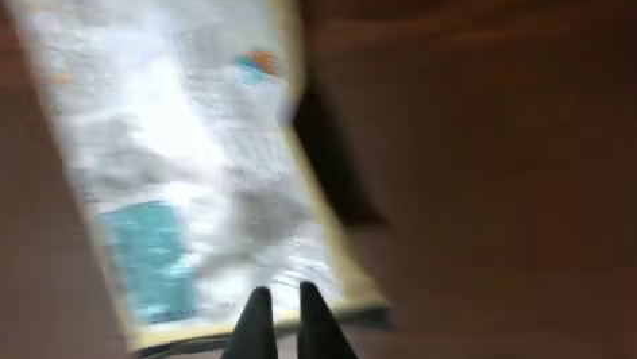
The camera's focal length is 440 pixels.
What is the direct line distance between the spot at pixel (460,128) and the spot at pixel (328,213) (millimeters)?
Roughly 79 mm.
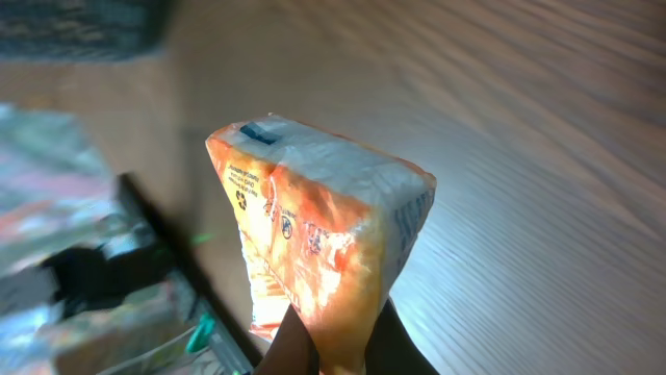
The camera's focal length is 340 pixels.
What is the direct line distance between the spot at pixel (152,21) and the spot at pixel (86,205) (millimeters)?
Roughly 803 mm.
